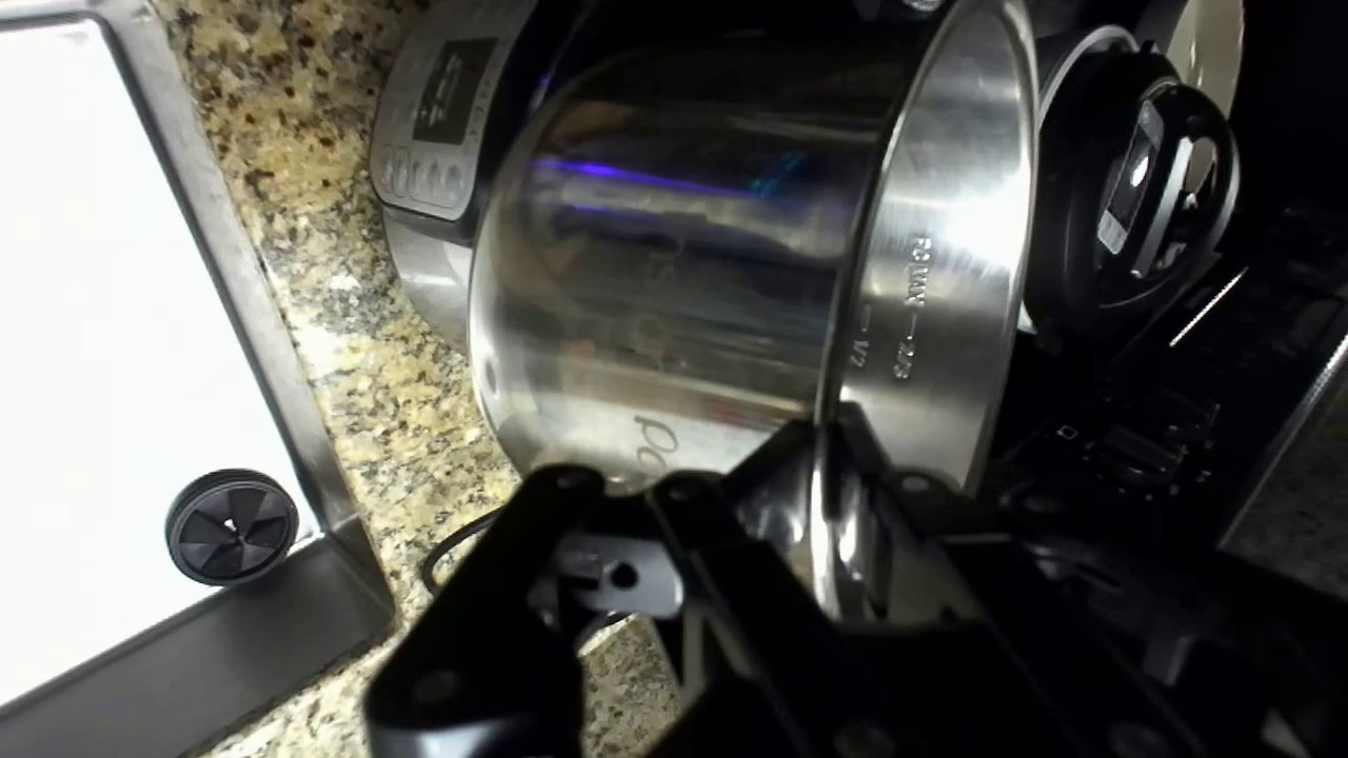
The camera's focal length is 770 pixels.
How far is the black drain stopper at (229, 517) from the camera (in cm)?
57.2
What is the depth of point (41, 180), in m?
0.451
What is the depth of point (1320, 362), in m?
0.720
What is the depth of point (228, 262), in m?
0.491
